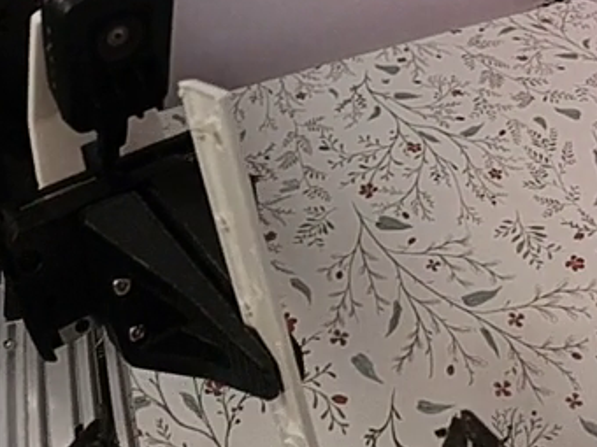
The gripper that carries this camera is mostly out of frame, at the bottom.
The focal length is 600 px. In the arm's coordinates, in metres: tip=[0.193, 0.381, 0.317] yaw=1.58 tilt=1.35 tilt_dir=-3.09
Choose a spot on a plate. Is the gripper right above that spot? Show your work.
Plate: pixel (236, 230)
Spot straight below the gripper: below the picture
Error right in the picture ≈ -0.010 m
Error up in the picture ≈ 0.055 m
Picture right, in the arm's axes = (cos(yaw), sin(yaw)) = (cos(1.58), sin(1.58)) = (-0.009, 1.000)
Picture up, in the arm's axes = (-sin(yaw), cos(yaw)) = (-1.000, -0.009)
Move = error right × picture right + error up × picture up = -0.010 × (-0.009, 1.000) + 0.055 × (-1.000, -0.009) = (-0.055, -0.010) m
New position = tip + move = (0.193, 0.381) + (-0.055, -0.010) = (0.138, 0.371) m
Length of the move = √((-0.055)² + (-0.010)²) = 0.056 m
Lined up (within 0.02 m)? 0.056 ≥ 0.02, so no
